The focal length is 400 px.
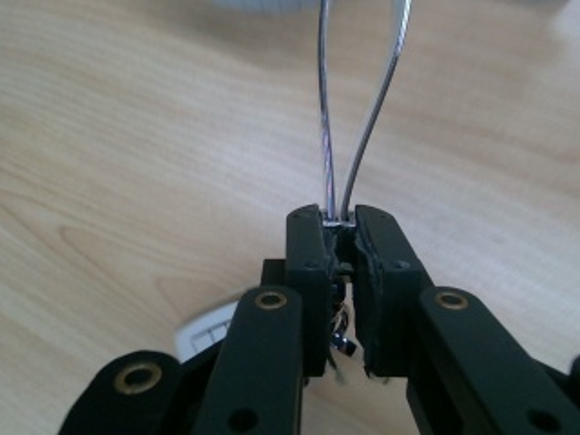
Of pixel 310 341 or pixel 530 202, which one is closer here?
pixel 310 341

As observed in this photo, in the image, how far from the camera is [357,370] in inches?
6.24

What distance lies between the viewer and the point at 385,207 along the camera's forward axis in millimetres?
174

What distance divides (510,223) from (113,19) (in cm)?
23.4

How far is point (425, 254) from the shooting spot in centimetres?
16.6

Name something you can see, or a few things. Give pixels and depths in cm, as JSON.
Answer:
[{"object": "key fob", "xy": [205, 334], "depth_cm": 17.2}]

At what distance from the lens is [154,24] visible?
8.67 inches

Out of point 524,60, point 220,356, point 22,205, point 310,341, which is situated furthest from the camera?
point 22,205

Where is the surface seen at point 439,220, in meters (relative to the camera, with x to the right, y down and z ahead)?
(0.065, 0.001, 0.169)

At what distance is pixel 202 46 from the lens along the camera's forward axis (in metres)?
0.212

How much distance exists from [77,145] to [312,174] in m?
0.124

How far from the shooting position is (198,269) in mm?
180

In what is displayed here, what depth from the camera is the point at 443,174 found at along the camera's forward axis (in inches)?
6.84

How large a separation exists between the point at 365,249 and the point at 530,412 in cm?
4.8

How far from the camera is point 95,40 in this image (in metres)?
0.224

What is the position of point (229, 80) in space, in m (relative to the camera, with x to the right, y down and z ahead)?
(-0.031, -0.070, 0.203)

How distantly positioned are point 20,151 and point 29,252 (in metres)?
0.057

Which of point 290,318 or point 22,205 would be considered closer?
point 290,318
